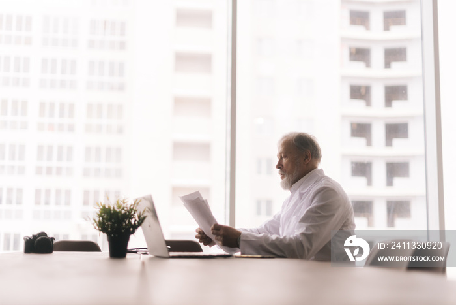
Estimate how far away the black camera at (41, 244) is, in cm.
218.8
